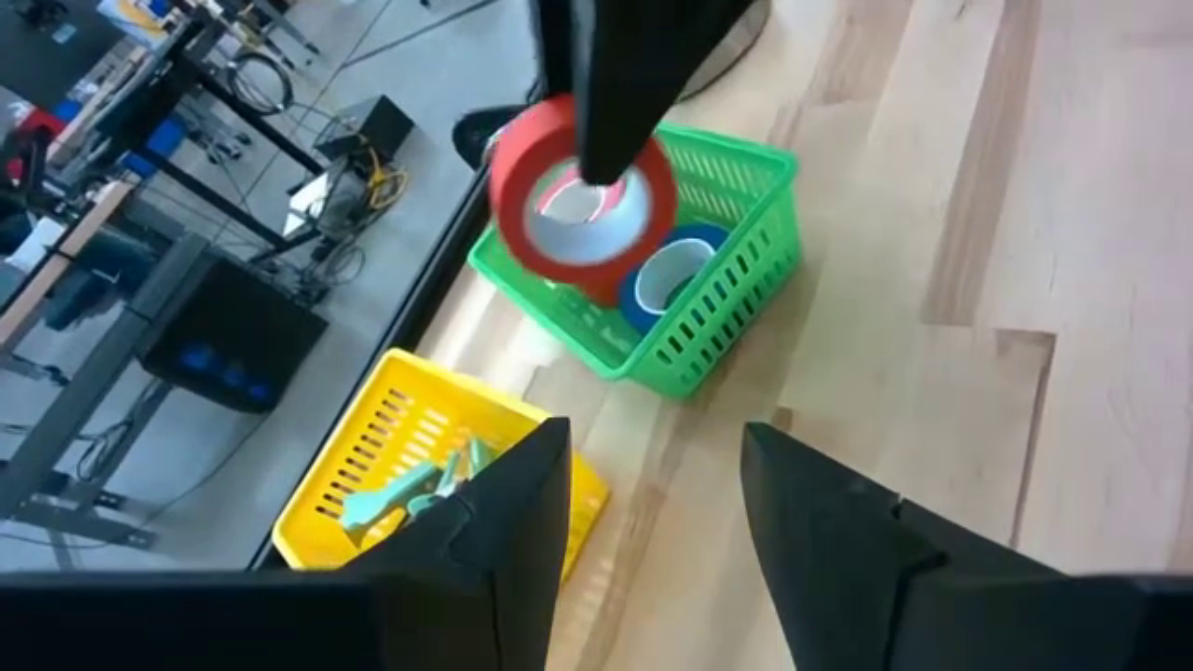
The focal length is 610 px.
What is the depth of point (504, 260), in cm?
34.7
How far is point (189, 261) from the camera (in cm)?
273.2
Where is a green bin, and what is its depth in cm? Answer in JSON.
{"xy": [735, 174], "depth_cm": 26.8}
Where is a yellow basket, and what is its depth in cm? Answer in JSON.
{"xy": [420, 409], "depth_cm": 34.8}
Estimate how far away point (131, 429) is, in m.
3.217
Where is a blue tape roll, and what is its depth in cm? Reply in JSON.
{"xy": [653, 286], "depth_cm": 28.9}
